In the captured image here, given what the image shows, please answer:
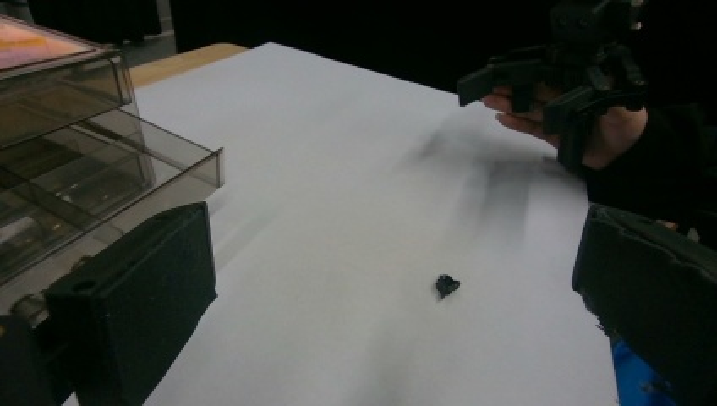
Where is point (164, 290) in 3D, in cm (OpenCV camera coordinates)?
(-3.7, 1.7, 7.0)

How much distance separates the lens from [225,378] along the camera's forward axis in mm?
186

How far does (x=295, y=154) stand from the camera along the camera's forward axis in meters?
0.357

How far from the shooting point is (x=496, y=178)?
1.226 ft

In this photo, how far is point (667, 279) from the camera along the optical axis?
0.061 metres

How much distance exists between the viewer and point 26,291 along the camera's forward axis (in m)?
0.149

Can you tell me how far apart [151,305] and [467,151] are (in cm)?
38.6

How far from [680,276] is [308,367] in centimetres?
17.6

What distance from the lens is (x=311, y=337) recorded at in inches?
8.28

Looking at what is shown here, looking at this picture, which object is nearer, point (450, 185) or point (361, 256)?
point (361, 256)

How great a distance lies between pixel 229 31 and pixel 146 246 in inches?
48.38

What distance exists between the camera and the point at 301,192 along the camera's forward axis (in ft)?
1.028

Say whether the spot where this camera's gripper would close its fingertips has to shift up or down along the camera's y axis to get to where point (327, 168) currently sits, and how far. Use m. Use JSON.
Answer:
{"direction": "up", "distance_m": 0.041}

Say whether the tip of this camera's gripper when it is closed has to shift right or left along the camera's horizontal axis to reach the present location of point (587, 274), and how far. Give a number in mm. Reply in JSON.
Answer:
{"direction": "right", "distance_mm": 37}

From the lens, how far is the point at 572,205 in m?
0.354

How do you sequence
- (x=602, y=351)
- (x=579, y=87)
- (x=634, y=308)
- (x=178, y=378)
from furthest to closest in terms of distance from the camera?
1. (x=579, y=87)
2. (x=602, y=351)
3. (x=178, y=378)
4. (x=634, y=308)

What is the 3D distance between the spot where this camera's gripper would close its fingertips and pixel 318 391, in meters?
0.120

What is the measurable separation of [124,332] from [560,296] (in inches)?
10.81

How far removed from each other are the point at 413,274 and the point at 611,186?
256mm

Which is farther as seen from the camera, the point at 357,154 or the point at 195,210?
the point at 357,154

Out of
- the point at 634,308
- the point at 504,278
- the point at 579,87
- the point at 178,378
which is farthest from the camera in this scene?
the point at 579,87

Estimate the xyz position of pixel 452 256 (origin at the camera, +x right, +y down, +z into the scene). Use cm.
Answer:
(7.1, 4.0, 27.8)

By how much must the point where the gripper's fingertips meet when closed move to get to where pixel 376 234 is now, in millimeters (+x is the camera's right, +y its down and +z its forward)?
(4, 17, 172)

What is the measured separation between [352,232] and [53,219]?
0.188 m

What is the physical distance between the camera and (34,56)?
0.658 feet

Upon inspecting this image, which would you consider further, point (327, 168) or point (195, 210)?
point (327, 168)

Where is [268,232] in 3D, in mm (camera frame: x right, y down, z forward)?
(-67, 21, 271)
